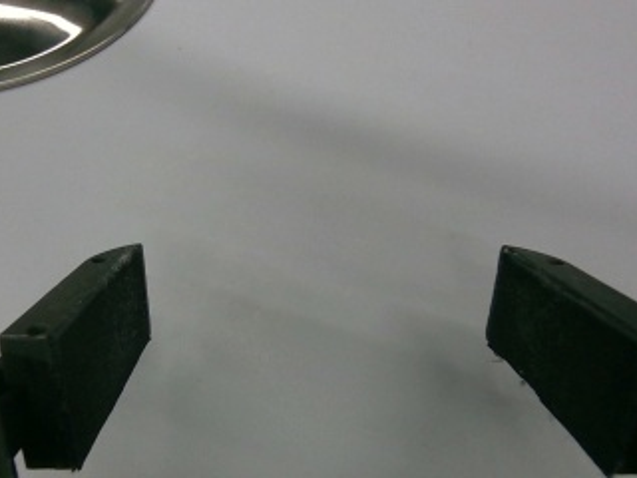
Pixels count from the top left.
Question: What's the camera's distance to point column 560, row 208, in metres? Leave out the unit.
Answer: 0.143

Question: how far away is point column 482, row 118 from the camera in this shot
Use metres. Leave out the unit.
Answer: 0.158

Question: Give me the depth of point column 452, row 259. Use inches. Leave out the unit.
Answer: 5.1

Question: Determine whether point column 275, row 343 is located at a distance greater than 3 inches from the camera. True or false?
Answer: True

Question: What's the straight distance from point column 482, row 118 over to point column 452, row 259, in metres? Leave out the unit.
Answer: 0.059

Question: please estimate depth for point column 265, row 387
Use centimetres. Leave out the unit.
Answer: 10.8

